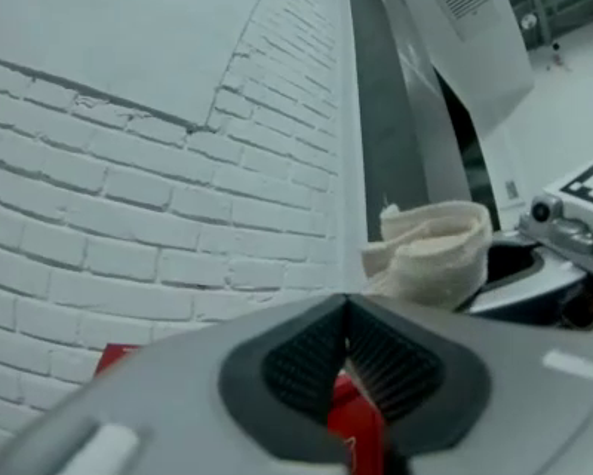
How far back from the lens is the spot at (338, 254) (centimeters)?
~59.6 centimeters
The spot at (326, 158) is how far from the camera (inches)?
~24.2 inches
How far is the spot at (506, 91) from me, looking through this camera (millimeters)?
~1563 millimeters
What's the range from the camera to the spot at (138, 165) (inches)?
~14.5 inches
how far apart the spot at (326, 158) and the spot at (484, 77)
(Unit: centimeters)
~258.4 centimeters
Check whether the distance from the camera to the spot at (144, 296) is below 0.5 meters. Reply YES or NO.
YES
